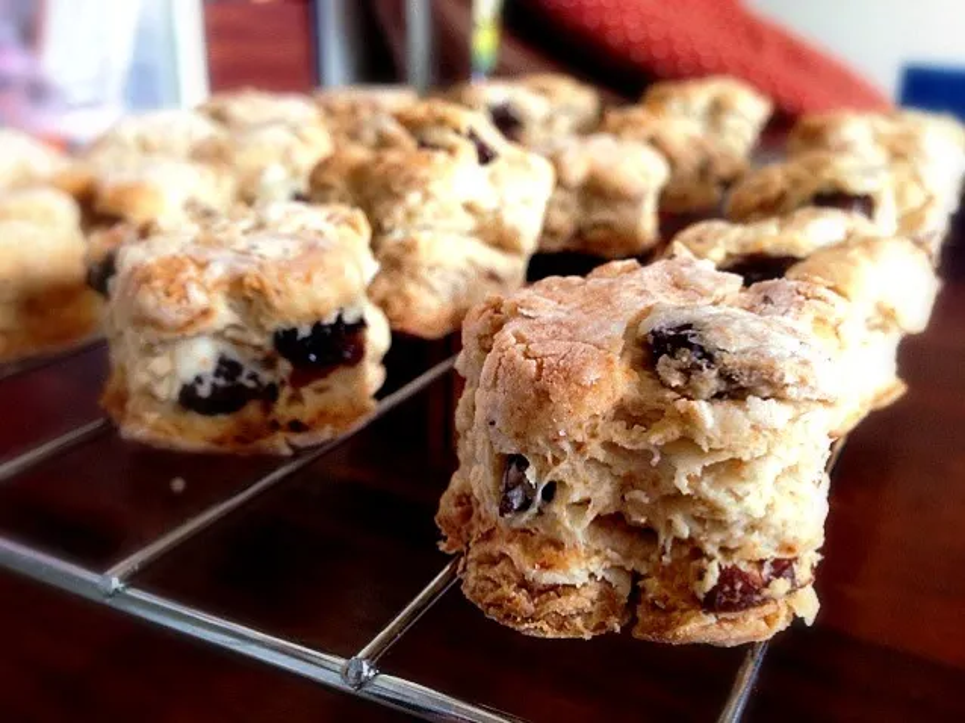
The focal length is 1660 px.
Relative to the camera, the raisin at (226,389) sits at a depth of 0.29 meters.
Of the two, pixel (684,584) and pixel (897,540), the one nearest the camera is pixel (684,584).
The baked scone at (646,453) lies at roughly 0.24 meters from the camera.
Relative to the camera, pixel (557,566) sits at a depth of 0.24 meters.
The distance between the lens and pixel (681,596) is 0.24 meters.
